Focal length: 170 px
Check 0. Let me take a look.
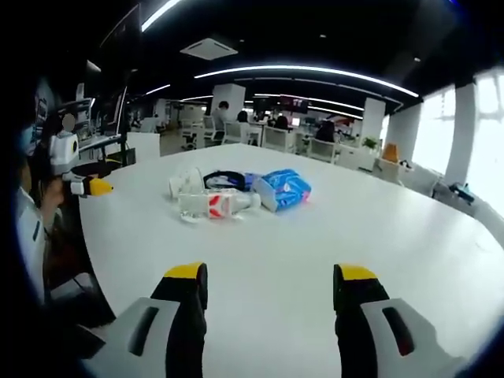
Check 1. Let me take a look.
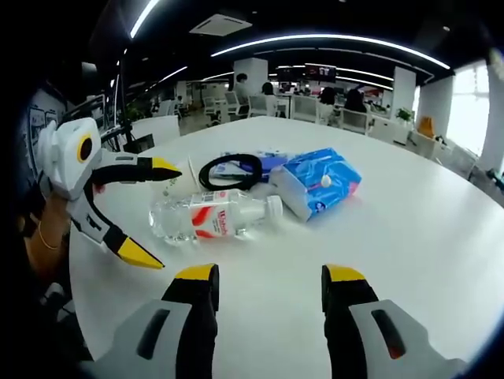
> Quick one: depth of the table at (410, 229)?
22.5 cm
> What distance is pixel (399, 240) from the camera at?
20.7 cm
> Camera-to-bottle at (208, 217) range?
19.9 cm
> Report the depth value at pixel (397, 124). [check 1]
238.8 cm
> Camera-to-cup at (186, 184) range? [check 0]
37.9 cm
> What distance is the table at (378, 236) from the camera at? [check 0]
35.1 cm
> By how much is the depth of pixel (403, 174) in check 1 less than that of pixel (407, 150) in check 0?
300.5 cm
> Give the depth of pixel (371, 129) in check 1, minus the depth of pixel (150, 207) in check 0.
206.9 cm
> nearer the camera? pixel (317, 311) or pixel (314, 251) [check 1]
Pixel (317, 311)
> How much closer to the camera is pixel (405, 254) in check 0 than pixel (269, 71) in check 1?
428.9 cm
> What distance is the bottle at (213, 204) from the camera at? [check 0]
33.0 cm
